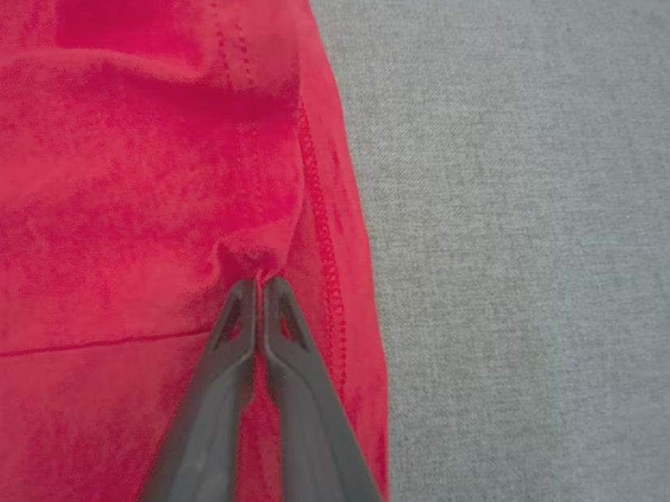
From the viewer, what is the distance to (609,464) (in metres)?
0.12

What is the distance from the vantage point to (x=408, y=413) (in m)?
0.11

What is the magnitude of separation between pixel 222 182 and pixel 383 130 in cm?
5.7

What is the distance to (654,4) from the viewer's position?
19.5cm

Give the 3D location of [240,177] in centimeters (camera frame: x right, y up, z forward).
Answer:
(-2.7, 2.1, 11.1)

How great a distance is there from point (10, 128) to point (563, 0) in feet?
0.69

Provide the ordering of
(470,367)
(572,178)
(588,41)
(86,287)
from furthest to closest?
(588,41) > (572,178) > (470,367) > (86,287)

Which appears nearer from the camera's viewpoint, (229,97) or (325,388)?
(325,388)

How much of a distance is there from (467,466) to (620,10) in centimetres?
19.6

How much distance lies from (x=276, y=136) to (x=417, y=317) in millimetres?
67

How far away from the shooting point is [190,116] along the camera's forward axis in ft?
0.36

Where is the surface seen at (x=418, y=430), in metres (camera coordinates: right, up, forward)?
(0.023, -0.051, 0.113)

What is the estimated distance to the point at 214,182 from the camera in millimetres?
109

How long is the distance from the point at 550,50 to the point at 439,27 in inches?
1.74

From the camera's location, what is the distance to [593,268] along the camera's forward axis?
0.455ft

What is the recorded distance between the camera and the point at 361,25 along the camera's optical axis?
0.488 ft

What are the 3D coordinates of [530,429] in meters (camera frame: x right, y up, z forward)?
(0.057, -0.052, 0.120)

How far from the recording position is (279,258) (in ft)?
0.35

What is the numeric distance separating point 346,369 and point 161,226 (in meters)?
0.06

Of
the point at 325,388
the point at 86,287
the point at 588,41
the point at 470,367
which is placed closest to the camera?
the point at 325,388

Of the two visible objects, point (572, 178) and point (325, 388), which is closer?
point (325, 388)

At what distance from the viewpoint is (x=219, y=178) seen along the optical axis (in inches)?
4.33

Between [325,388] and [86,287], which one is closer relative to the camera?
[325,388]
